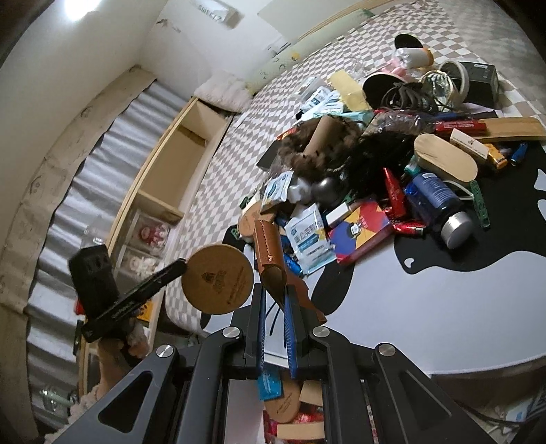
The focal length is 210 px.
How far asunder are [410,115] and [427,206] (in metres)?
0.118

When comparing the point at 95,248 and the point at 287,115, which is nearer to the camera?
the point at 95,248

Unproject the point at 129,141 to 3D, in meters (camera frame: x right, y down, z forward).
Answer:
(-0.883, -0.516, 1.053)

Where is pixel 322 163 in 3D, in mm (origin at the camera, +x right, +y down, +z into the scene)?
(74, -87, 307)

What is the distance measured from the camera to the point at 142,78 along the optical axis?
44.46 inches

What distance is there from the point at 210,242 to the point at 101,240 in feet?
2.079

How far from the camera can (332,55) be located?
2.401 ft

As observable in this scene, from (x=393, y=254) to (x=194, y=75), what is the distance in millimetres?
1669

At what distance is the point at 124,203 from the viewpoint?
730 millimetres

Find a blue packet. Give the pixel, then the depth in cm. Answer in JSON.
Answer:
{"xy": [270, 382], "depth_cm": 27.9}

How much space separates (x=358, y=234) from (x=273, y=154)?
361mm

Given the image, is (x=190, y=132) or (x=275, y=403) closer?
(x=275, y=403)

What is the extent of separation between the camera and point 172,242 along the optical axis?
0.888m

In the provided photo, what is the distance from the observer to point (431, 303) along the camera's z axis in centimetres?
16.8

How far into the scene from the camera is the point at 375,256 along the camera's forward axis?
0.828 feet

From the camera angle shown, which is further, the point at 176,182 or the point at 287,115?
the point at 176,182

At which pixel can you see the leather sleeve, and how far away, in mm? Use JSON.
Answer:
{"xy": [270, 253], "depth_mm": 118}

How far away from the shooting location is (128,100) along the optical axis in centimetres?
105.6

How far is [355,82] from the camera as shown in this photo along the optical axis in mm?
319
